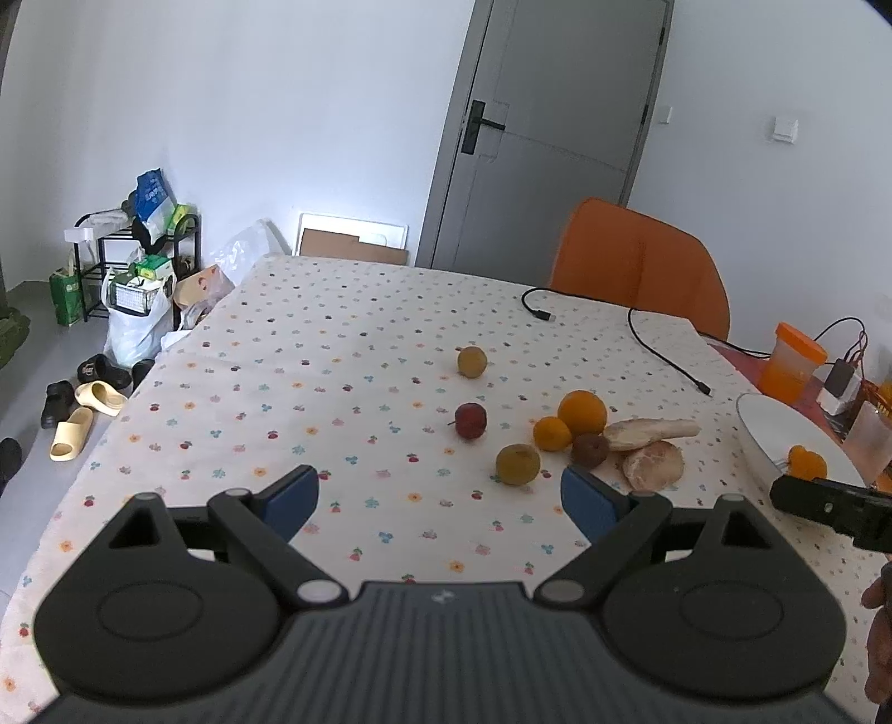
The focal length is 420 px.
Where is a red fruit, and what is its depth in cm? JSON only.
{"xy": [470, 420], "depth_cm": 26.9}
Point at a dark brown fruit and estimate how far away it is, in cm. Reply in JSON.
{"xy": [589, 450], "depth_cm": 26.4}
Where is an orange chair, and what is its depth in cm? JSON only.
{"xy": [636, 261], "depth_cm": 79.4}
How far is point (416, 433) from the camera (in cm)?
26.9
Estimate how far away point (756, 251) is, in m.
0.937
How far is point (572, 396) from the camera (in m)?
0.295
